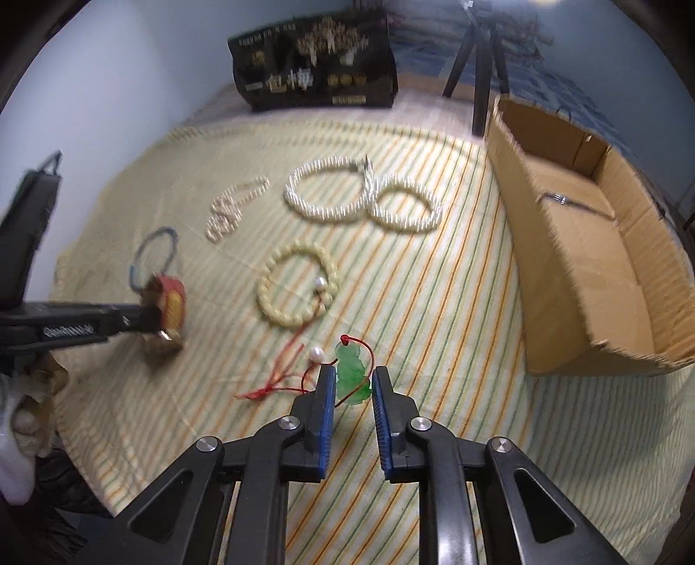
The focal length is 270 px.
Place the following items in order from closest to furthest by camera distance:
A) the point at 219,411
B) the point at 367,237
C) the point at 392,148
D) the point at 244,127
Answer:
1. the point at 219,411
2. the point at 367,237
3. the point at 392,148
4. the point at 244,127

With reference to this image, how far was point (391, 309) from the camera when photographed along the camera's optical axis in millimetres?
160

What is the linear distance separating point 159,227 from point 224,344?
0.577 feet

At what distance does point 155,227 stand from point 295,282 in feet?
0.64

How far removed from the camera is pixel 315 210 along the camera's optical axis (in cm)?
19.8

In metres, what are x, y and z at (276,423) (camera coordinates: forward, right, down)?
(0.075, -0.023, 0.038)

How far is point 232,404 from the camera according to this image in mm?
145

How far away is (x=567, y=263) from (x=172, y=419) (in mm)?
248

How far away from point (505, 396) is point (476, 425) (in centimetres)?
2.4

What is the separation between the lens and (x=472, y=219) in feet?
0.61

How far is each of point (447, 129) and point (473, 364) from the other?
26.9cm

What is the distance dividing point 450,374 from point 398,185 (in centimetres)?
15.4

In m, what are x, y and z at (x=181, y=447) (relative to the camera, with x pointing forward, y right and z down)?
(0.134, -0.114, 0.098)

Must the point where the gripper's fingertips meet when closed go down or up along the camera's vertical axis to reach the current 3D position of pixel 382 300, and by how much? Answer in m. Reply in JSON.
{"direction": "up", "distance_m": 0.037}

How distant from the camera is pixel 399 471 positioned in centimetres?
6.2

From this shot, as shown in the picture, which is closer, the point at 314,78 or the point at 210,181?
the point at 210,181

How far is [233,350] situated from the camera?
0.527ft

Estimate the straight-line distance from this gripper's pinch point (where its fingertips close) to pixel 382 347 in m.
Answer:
0.03

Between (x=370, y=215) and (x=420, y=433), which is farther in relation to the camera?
(x=370, y=215)

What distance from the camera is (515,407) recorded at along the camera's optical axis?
124 mm

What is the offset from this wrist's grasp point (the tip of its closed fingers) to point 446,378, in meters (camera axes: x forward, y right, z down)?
(0.009, 0.053, 0.006)

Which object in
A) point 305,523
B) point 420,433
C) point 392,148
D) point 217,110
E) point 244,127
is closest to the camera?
point 420,433

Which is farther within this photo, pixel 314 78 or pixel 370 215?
pixel 314 78

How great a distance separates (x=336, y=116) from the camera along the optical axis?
0.934 ft

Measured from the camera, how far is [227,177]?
24.5cm

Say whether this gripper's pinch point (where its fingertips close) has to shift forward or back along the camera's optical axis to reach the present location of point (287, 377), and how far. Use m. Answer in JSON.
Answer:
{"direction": "forward", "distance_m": 0.020}

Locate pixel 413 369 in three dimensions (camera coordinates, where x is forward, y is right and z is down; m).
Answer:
(0.143, 0.035, 0.038)
